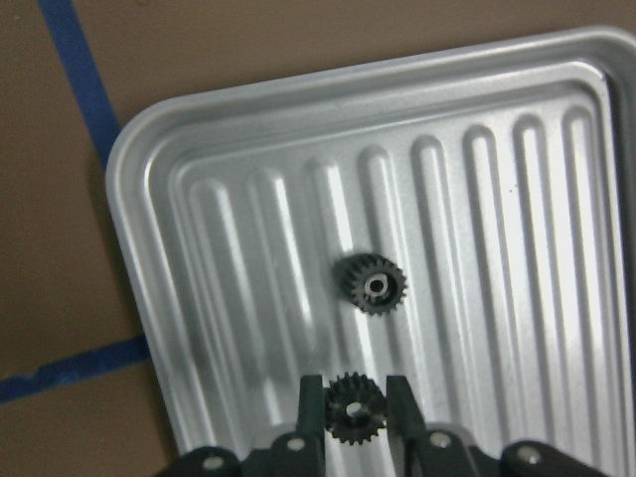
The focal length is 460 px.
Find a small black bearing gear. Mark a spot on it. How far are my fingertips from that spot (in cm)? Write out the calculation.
Where the fingertips would meet: at (354, 404), depth ≈ 16.0 cm
Small black bearing gear: at (356, 402), depth ≈ 15.3 cm
Forward = object depth − fingertip depth = 15.3 − 16.0 = -0.7 cm
Right of the fingertips ≈ 0.0 cm
Down from the fingertips ≈ -0.3 cm
Distance = √(forward² + right² + down²) = √((-0.7)² + 0.0² + (-0.3)²) = 0.8 cm
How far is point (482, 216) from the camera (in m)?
0.177
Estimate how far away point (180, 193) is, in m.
0.160
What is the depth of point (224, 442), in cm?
17.6
